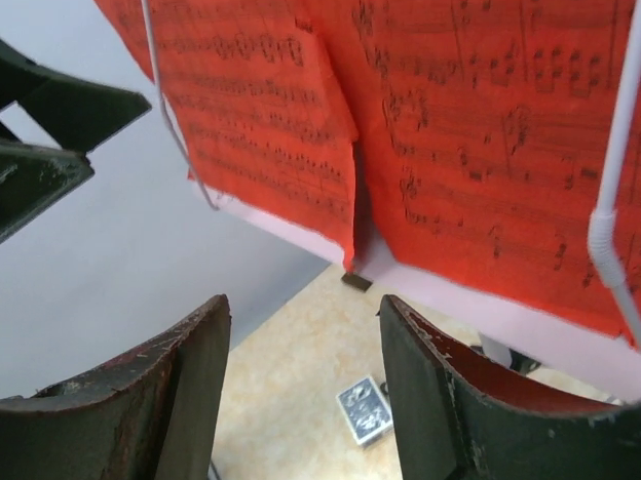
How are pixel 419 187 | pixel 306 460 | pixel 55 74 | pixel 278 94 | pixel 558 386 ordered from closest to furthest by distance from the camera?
pixel 419 187, pixel 278 94, pixel 55 74, pixel 558 386, pixel 306 460

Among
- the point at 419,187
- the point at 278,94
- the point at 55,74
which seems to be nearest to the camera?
the point at 419,187

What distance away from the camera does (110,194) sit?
704 mm

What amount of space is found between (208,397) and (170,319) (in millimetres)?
785

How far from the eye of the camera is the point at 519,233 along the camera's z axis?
158 millimetres

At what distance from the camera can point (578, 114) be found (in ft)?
0.373

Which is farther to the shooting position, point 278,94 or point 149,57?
point 149,57

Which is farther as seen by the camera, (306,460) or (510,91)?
(306,460)

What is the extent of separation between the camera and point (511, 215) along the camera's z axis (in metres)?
0.155

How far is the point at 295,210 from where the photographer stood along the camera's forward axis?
258 millimetres

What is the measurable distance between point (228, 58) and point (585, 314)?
0.188 metres

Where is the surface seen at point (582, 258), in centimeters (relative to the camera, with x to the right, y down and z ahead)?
(8.5, 0.6, 14.4)

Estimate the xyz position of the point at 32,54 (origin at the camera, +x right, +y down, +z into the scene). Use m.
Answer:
(-0.387, -0.248, 0.586)

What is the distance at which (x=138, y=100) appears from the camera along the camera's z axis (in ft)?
0.947

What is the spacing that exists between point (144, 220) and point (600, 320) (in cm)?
71.5

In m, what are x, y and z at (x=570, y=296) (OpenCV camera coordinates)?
(0.090, 0.021, 0.160)

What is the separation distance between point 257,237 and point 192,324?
2.548 ft

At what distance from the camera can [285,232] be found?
0.897 feet

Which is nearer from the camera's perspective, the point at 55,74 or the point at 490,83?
the point at 490,83

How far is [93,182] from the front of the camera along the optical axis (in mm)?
683

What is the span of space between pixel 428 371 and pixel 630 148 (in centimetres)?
7.8

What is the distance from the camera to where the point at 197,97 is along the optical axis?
267 millimetres

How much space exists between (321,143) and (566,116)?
105 millimetres
